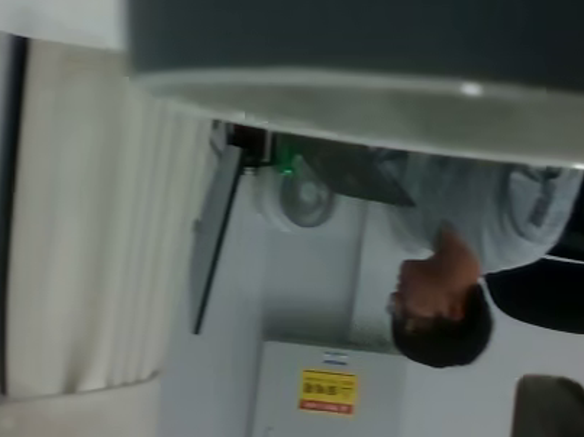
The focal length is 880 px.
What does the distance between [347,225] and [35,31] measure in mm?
2211

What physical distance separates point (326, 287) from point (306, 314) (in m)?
0.111

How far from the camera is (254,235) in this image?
281.3 cm

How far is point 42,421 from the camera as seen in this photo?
79.4cm

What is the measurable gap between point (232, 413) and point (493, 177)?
1.446 meters

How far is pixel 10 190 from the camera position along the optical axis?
2.551ft

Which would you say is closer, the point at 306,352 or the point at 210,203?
the point at 210,203

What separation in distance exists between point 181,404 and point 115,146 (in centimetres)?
224.4

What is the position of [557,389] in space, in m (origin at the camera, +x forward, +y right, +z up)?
(0.120, 0.035, -0.023)

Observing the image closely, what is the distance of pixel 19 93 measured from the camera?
756 mm

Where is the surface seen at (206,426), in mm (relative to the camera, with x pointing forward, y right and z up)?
(2889, -279, -679)

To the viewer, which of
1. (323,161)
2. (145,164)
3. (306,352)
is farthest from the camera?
(306,352)

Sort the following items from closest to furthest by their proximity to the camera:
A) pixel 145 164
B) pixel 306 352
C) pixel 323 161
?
pixel 145 164 < pixel 323 161 < pixel 306 352

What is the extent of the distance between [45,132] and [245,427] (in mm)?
2274

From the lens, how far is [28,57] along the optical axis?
0.743m

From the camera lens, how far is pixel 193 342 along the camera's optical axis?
112.50 inches

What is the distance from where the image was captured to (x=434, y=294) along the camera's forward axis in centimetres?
183.5

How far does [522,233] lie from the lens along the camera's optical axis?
70.86 inches

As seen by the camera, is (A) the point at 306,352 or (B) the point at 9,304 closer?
(B) the point at 9,304

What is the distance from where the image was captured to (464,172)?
5.844 ft

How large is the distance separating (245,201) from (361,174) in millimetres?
1161

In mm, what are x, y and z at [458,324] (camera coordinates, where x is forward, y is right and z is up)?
(1856, 346, -221)

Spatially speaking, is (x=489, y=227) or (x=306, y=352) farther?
(x=306, y=352)
